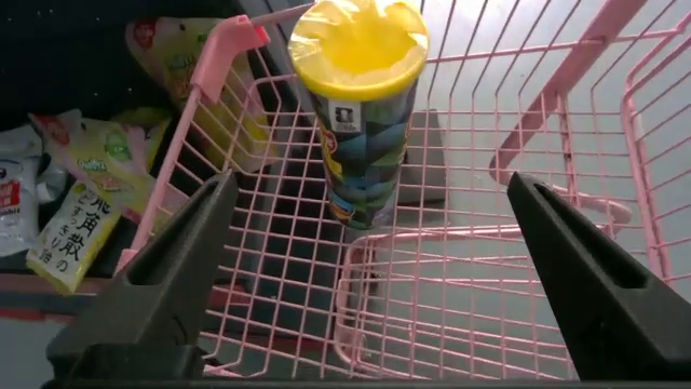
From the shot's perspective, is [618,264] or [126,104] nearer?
[618,264]

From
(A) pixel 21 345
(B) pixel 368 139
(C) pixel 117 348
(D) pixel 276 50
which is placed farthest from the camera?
(A) pixel 21 345

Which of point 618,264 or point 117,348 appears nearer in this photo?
point 117,348

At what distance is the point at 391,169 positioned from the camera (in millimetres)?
239

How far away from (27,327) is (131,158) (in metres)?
1.11

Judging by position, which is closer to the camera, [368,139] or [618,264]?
[618,264]

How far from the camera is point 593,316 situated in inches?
3.11

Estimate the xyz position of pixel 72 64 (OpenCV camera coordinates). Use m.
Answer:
(-0.410, -0.200, 0.535)

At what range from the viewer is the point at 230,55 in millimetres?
334

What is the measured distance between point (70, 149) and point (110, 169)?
6.5 centimetres

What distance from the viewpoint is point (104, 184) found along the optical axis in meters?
0.41

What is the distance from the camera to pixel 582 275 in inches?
3.24

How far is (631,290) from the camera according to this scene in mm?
73

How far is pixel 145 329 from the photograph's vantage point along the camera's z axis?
6.7 centimetres

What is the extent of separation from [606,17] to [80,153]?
0.54m

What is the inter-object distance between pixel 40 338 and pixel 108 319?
1.32 m

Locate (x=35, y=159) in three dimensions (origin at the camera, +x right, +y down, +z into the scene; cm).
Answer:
(-50.6, -6.0, 58.0)

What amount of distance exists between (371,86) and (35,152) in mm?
678

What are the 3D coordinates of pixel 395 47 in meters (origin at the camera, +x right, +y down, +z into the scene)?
(0.024, -0.067, 0.159)

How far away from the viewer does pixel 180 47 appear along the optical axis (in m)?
0.40

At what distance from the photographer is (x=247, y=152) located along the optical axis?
461 millimetres

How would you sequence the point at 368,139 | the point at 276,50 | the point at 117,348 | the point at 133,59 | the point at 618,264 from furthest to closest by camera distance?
1. the point at 133,59
2. the point at 276,50
3. the point at 368,139
4. the point at 618,264
5. the point at 117,348

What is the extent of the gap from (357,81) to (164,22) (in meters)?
0.35
